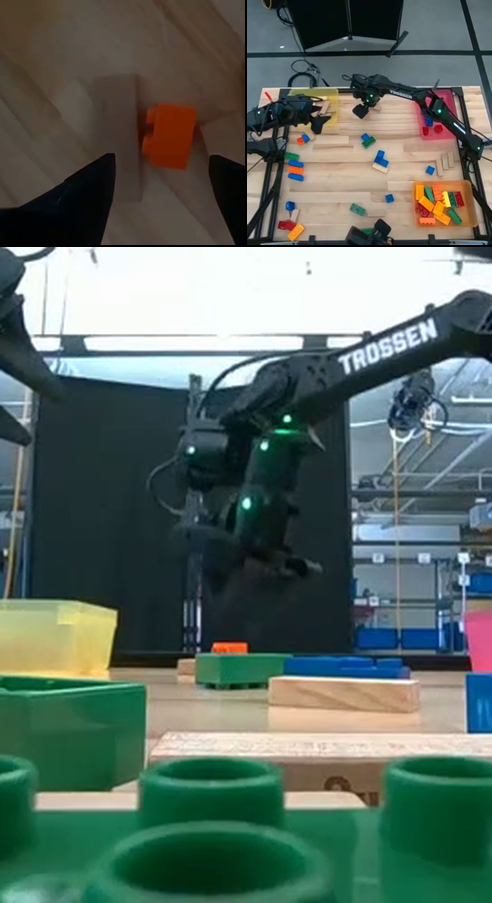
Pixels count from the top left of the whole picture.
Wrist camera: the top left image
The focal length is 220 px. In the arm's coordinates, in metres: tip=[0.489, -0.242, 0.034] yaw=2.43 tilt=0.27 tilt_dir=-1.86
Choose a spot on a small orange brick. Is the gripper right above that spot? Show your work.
Small orange brick: at (170, 134)
Spot straight below the gripper: (164, 158)
Gap right in the image ≈ 0.003 m
Gap up in the image ≈ 0.012 m
Image right, in the arm's axes = (cos(yaw), sin(yaw)) = (cos(2.43), sin(2.43)) = (-0.757, 0.653)
Image up, in the arm's axes = (-sin(yaw), cos(yaw)) = (-0.653, -0.757)
Move = gap right * image right + gap up * image up = 0.003 * (-0.757, 0.653) + 0.012 * (-0.653, -0.757) = (-0.010, -0.007) m
Goal = tip + move = (0.489, -0.242) + (-0.010, -0.007) = (0.479, -0.249) m
Length of the move = sqrt((-0.010)^2 + (-0.007)^2) = 0.012 m
Lined up (within 0.02 m)? 0.012 < 0.02, so yes
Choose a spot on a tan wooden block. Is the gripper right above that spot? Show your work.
Tan wooden block: at (121, 136)
Spot straight below the gripper: (164, 158)
Gap right in the image ≈ -0.027 m
Gap up in the image ≈ 0.007 m
Image right, in the arm's axes = (cos(yaw), sin(yaw)) = (cos(2.43), sin(2.43)) = (-0.757, 0.653)
Image up, in the arm's axes = (-sin(yaw), cos(yaw)) = (-0.653, -0.757)
Move = gap right * image right + gap up * image up = -0.027 * (-0.757, 0.653) + 0.007 * (-0.653, -0.757) = (0.016, -0.023) m
Goal = tip + move = (0.489, -0.242) + (0.016, -0.023) = (0.505, -0.265) m
Length of the move = sqrt(0.016^2 + (-0.023)^2) = 0.028 m
Lined up (within 0.02 m)? 0.028 >= 0.02, so no
